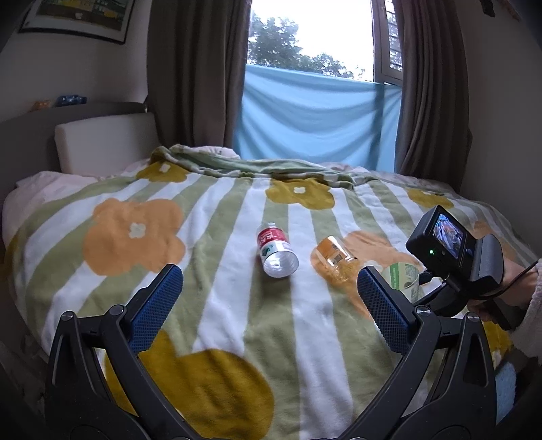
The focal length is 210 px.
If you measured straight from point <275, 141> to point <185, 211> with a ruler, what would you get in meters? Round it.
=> 0.86 m.
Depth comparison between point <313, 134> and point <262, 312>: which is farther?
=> Point <313, 134>.
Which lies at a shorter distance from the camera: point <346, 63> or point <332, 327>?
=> Point <332, 327>.
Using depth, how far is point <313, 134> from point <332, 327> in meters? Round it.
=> 1.16 m.
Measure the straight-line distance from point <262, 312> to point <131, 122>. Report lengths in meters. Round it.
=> 1.02 m.
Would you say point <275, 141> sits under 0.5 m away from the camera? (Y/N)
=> N.
